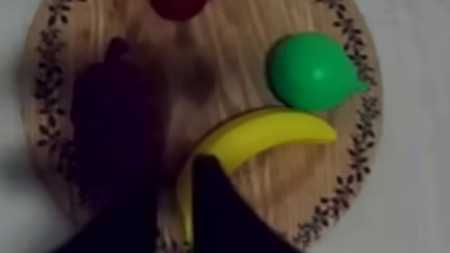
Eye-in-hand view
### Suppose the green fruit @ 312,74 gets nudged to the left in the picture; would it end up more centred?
yes

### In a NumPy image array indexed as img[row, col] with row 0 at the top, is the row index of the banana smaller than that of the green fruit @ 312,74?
no

